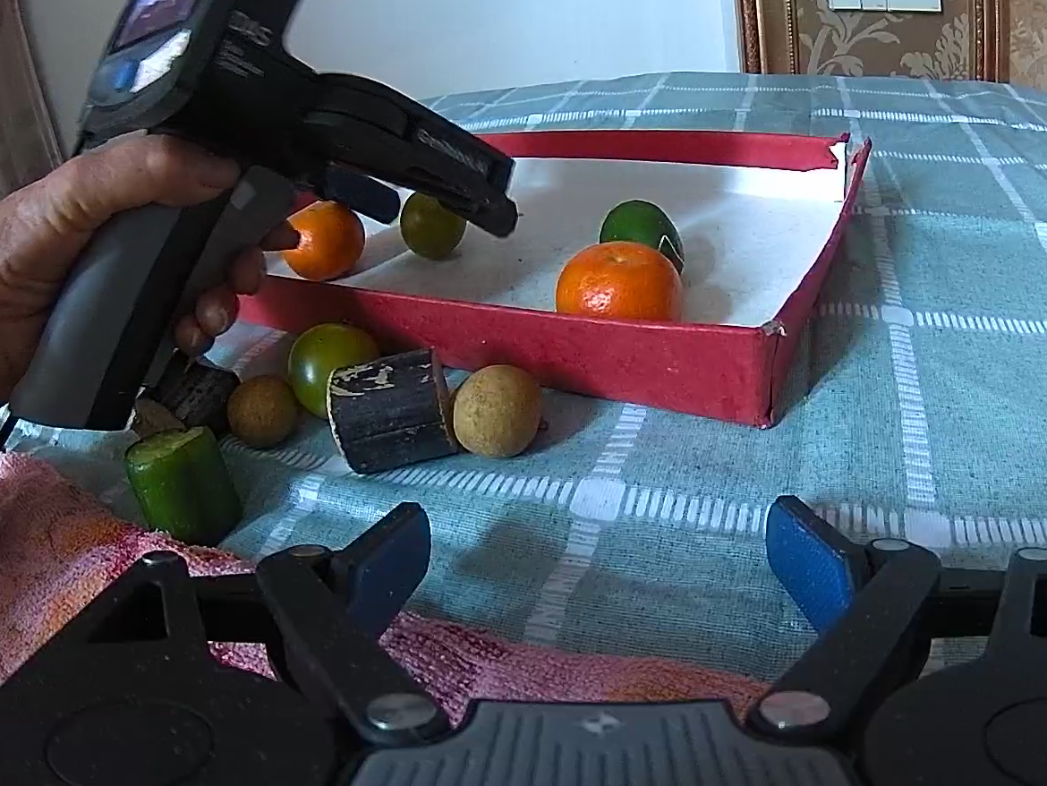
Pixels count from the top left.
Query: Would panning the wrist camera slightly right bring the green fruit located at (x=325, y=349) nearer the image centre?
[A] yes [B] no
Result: [B]
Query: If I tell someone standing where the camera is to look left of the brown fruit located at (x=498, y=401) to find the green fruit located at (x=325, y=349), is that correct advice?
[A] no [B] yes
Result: [B]
